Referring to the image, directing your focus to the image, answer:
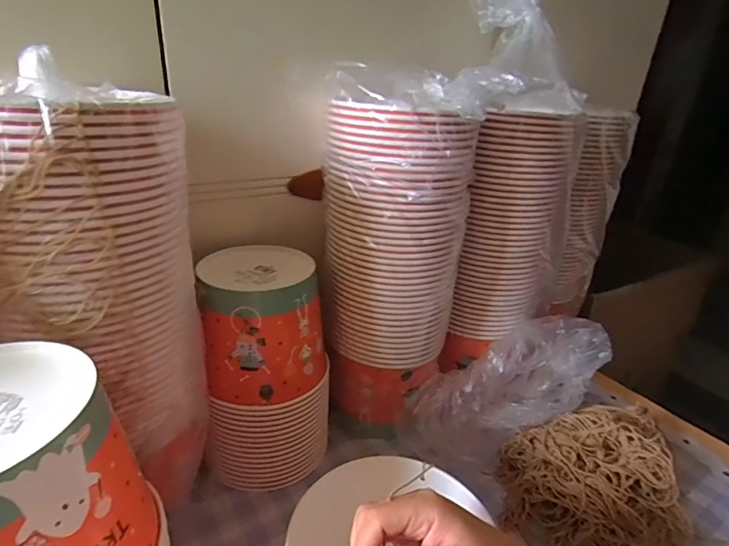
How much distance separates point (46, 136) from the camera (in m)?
0.28

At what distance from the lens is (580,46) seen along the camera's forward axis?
1.19 m

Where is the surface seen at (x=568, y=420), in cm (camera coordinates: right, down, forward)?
(26.3, 19.1, 57.6)

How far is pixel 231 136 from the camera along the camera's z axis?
0.61 meters

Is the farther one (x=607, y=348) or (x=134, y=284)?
(x=607, y=348)

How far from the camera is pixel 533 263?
607 mm

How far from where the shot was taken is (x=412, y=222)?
0.48 m

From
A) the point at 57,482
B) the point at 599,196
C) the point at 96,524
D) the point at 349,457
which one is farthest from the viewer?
the point at 599,196

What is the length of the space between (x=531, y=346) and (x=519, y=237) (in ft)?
0.48

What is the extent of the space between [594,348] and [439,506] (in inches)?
14.87

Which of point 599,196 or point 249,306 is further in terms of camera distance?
point 599,196

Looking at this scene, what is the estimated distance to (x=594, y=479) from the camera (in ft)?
1.65

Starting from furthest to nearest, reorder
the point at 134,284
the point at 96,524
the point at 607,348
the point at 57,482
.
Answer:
the point at 607,348 → the point at 134,284 → the point at 96,524 → the point at 57,482

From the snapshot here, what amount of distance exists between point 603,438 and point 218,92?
66.3 cm

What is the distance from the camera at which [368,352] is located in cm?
54.9

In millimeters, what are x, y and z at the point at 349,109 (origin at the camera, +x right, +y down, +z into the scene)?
(-15, -166, 451)

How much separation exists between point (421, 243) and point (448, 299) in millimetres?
105

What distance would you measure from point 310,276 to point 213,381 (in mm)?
154

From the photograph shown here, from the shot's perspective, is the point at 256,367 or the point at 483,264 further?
the point at 483,264

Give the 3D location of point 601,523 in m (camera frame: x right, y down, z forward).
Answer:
(0.258, 0.272, 0.485)

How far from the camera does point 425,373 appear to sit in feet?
1.98

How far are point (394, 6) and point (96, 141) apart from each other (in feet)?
1.87

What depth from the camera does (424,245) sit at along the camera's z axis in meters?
0.49
